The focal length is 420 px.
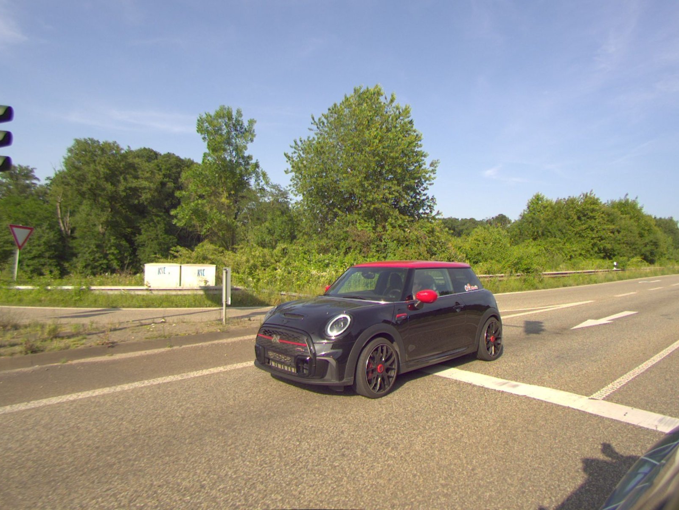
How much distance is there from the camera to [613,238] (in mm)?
44721

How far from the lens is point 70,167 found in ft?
238

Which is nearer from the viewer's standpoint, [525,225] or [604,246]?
[604,246]

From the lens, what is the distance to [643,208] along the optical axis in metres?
50.5

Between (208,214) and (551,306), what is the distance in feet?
49.7

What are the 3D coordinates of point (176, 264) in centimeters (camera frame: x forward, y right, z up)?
(1689, -667, -39)

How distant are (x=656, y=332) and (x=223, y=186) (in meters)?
18.3

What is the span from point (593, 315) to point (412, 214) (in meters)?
14.1

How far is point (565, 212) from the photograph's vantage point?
150 ft

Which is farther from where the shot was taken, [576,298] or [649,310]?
[576,298]

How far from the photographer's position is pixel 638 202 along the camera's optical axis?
50887 mm

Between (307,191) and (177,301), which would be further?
(307,191)

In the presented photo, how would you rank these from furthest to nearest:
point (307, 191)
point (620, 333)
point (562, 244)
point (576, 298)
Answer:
1. point (562, 244)
2. point (307, 191)
3. point (576, 298)
4. point (620, 333)

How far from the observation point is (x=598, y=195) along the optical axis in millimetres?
44628

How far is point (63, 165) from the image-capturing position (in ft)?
251

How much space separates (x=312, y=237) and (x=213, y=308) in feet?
35.4

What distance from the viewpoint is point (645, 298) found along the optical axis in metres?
17.4

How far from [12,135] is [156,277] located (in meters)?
11.2

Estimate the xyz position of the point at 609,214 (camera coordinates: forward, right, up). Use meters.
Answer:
(44.34, 27.34, 3.96)

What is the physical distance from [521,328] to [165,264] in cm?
1497

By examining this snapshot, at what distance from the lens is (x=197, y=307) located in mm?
14910

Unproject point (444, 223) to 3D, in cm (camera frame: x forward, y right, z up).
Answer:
(2432, 593, 172)

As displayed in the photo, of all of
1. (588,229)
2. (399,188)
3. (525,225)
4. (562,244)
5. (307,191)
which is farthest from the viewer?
(525,225)
